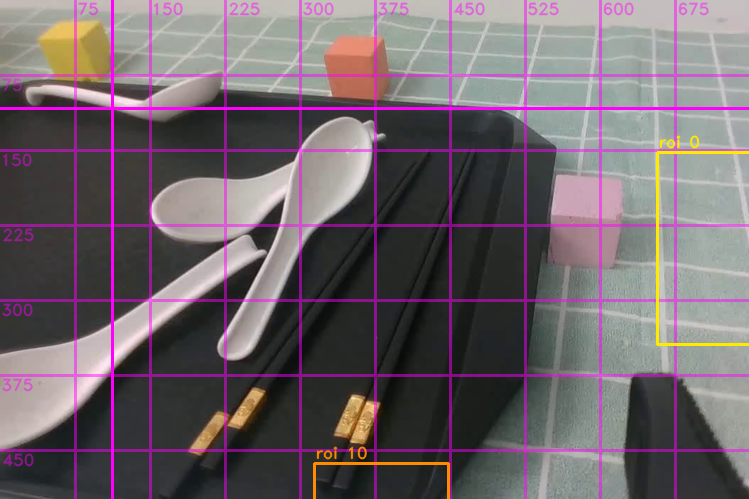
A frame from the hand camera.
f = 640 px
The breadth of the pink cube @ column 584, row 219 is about 1.4 in.
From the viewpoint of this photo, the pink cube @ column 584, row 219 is 12.5 in away.
